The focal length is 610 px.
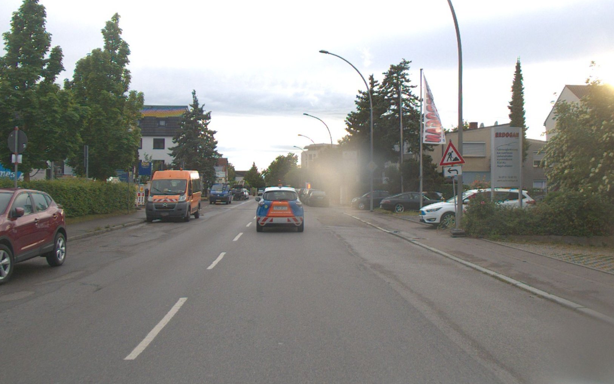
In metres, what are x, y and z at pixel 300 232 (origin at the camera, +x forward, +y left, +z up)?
(21.10, 0.22, -1.33)

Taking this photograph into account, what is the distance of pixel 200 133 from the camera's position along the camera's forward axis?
242ft

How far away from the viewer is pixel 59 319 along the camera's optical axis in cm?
727

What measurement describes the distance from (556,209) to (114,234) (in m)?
14.9

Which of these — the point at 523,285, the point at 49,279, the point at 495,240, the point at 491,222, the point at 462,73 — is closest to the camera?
the point at 523,285

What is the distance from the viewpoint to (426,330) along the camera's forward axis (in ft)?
21.9

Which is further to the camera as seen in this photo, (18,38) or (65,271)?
(18,38)

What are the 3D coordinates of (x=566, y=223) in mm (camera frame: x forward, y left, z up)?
(18785, -7970, -918)

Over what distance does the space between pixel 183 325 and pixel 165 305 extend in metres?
1.32

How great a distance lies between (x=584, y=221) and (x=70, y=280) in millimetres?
15156

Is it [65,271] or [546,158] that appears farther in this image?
[546,158]

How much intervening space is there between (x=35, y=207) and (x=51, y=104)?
39.8 feet

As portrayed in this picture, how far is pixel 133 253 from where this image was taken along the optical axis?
1529 centimetres

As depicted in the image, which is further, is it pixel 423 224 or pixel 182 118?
pixel 182 118

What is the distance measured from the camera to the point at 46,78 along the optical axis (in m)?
23.8

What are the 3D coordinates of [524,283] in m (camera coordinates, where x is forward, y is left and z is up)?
(10.04, -3.58, -1.43)

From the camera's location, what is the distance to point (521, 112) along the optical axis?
5107 centimetres

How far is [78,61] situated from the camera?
3322 cm

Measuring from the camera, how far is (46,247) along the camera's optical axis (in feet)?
39.4

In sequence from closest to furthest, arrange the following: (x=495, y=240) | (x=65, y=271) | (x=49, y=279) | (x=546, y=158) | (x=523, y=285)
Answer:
(x=523, y=285), (x=49, y=279), (x=65, y=271), (x=495, y=240), (x=546, y=158)

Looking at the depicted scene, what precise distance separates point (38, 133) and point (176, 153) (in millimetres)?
46549

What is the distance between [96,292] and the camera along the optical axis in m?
9.30

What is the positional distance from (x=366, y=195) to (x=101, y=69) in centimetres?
2340
